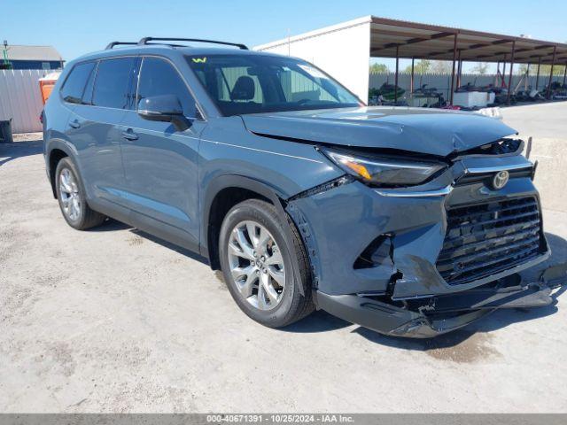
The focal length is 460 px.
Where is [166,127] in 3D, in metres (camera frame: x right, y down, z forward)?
(-0.94, -0.68, 3.70)

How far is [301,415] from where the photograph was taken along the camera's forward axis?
2369 mm

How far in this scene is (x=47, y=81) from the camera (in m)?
16.2

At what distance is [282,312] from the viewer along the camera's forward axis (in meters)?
3.00

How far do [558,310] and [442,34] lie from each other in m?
24.3

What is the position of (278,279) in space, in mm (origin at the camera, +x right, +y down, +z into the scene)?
(-31, 432, 2996)

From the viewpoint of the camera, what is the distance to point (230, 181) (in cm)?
310

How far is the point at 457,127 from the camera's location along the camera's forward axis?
2756 millimetres

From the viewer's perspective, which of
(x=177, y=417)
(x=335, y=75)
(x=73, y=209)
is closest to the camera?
(x=177, y=417)

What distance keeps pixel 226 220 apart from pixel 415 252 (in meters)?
1.38

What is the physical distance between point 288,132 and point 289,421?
1.62 metres

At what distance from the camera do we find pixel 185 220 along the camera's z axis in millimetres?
3654

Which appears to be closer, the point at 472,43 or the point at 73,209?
the point at 73,209

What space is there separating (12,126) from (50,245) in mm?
15088

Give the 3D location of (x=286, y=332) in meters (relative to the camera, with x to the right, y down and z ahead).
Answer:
(0.02, 0.82, 3.16)

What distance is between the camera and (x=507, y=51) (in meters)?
36.8

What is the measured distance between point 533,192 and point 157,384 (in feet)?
8.60

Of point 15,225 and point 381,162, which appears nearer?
point 381,162

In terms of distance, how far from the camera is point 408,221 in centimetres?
247

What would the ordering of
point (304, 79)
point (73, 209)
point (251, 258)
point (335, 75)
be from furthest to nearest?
point (335, 75)
point (73, 209)
point (304, 79)
point (251, 258)

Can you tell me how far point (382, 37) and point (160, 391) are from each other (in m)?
25.1

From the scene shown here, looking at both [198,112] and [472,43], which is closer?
[198,112]

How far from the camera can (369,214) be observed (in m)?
2.45
